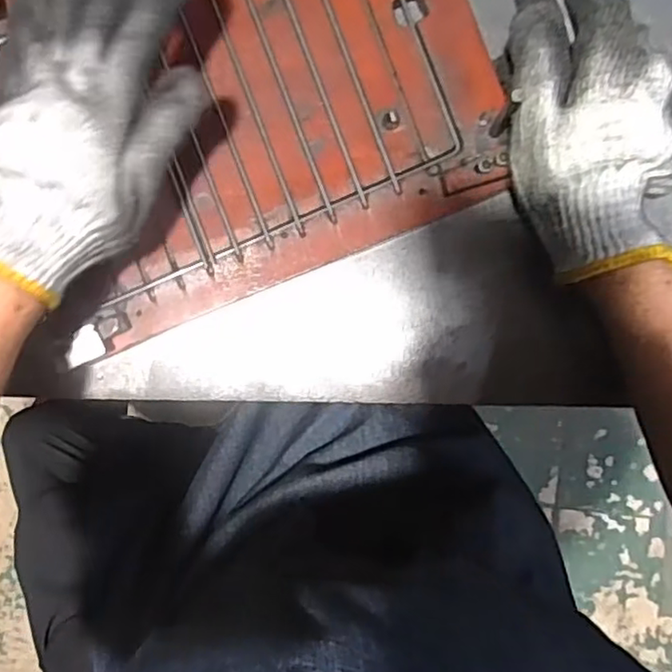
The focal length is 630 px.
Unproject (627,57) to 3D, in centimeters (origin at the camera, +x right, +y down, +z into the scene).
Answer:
(12.9, -12.5, 34.1)

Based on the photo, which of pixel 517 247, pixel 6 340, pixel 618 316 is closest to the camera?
pixel 6 340

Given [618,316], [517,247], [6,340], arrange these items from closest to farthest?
[6,340]
[618,316]
[517,247]

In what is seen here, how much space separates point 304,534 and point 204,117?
0.929 ft

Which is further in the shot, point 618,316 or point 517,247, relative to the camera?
point 517,247

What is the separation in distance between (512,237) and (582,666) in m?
0.239

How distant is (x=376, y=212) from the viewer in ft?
1.306

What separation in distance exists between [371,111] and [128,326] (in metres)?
0.193

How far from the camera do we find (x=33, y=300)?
1.011 ft

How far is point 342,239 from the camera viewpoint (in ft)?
1.302

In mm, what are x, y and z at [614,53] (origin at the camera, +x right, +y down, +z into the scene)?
(123, -127, 341)

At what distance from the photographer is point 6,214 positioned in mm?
317

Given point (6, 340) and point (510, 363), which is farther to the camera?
point (510, 363)

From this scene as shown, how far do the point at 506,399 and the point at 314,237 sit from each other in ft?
0.503

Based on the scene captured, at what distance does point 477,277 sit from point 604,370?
87mm

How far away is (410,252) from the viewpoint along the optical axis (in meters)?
0.407

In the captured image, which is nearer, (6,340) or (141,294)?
(6,340)

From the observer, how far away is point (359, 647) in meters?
0.250

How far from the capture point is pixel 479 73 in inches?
15.80

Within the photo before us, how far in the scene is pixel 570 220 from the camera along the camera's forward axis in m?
0.361

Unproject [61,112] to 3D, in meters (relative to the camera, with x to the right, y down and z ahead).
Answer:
(-0.137, -0.109, 0.307)

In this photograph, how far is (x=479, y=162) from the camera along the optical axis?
1.263 ft

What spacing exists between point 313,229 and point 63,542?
35.0 cm
